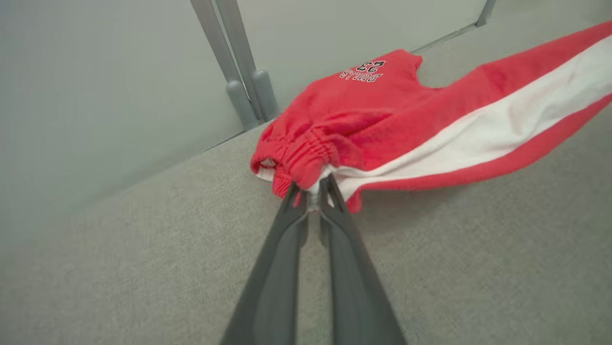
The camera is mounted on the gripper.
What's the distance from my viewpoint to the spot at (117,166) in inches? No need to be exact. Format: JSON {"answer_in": 21}
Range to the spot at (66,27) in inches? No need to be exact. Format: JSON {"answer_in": 13}
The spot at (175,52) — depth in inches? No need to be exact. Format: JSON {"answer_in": 17}
